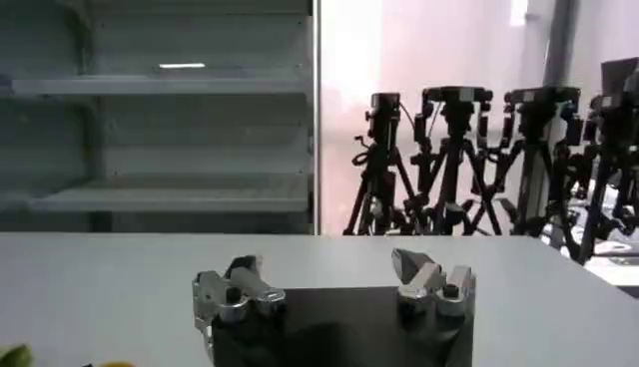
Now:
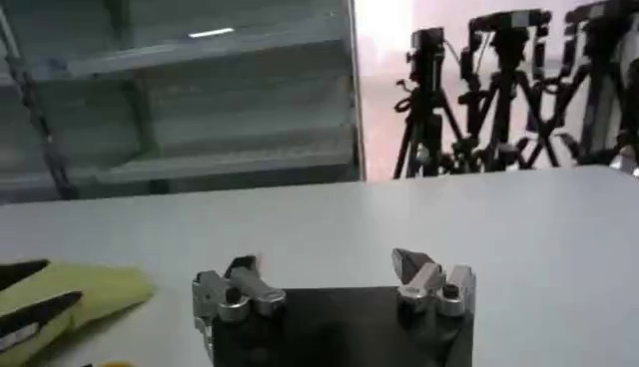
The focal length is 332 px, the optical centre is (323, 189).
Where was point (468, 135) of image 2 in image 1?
[419, 193]
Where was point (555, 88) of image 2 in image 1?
[496, 157]
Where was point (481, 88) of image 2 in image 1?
[432, 151]
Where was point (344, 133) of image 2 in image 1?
[302, 180]
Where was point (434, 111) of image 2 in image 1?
[389, 168]
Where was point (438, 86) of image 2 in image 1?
[393, 145]
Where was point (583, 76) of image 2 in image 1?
[519, 149]
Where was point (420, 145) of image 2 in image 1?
[374, 198]
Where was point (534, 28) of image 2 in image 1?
[478, 103]
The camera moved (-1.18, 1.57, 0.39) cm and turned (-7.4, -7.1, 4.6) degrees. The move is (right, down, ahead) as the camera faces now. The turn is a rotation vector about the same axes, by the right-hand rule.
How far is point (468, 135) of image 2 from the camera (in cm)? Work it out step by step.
Match in image 1: (419, 193)
Lens distortion: small
With the camera's turn undone = (419, 193) rotated by (7.4, 7.1, -4.6) degrees = (465, 139)
Shift in y = 139 − 135 = 4 px, too small to triangulate
Depth by eye ≈ 110.1 cm
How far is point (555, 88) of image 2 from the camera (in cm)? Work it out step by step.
Match in image 1: (496, 157)
Lens distortion: small
With the camera's turn undone = (496, 157) rotated by (7.4, 7.1, -4.6) degrees = (552, 91)
Shift in x = 552 − 555 = -3 px, too small to triangulate
Depth by eye ≈ 116.3 cm
